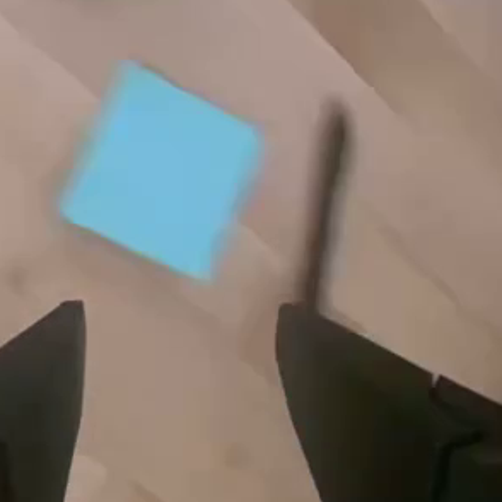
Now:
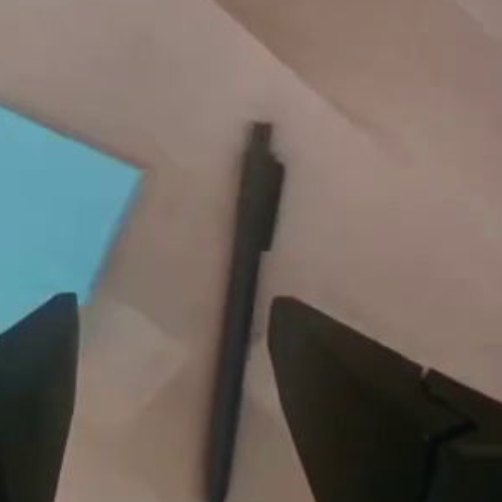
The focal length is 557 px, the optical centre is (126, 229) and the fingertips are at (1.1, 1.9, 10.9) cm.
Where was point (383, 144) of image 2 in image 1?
[406, 123]
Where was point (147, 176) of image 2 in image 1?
[264, 139]
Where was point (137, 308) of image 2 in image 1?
[252, 229]
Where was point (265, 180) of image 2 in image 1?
[333, 143]
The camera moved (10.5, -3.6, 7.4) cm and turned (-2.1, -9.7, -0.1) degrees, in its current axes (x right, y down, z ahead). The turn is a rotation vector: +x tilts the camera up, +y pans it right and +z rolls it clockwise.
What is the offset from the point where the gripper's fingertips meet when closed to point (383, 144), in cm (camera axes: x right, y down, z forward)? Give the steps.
In image 1: (406, 123)
Lens distortion: small
Corrected for the turn = (406, 123) rotated by (2.1, 9.7, 0.1) degrees = (540, 89)
Shift in x = 540 - 383 = 157 px
Pixels from centre = 540 - 126 = 414 px
Depth = (focal length * move right - pixels from centre * move ahead) / shift = (557 * 10.5 - 414 * 7.4) / 157 = (5848.5 - 3063.6) / 157 = 2784.9 / 157 = 17.7 cm
Right of the camera = (x - centre x) * depth / focal length = (383 - 126) * 17.7 / 557 = 8.2 cm
Down from the camera = (y - centre y) * depth / focal length = (144 - 229) * 17.7 / 557 = -2.7 cm
Offset = (right, down, depth) - fingertips = (8.2, -2.7, 17.7) - (1.1, 1.9, 10.9) = (7.1, -4.6, 6.8) cm
Between the fingers? no
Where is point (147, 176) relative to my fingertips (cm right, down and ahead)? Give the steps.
In image 1: (264, 139)
Lens distortion: small
Corrected for the turn = (264, 139) rotated by (2.1, 9.7, 0.1) degrees = (371, 112)
Shift in x = 371 - 147 = 224 px
Pixels from centre = 371 - 126 = 245 px
Depth = (focal length * move right - pixels from centre * move ahead) / shift = (557 * 10.5 - 245 * 7.4) / 224 = (5848.5 - 1813) / 224 = 4035.5 / 224 = 18.0 cm
Right of the camera = (x - centre x) * depth / focal length = (147 - 126) * 18.0 / 557 = 0.7 cm
Down from the camera = (y - centre y) * depth / focal length = (176 - 229) * 18.0 / 557 = -1.7 cm
Offset = (right, down, depth) - fingertips = (0.7, -1.7, 18.0) - (1.1, 1.9, 10.9) = (-0.4, -3.6, 7.1) cm
Between the fingers? no
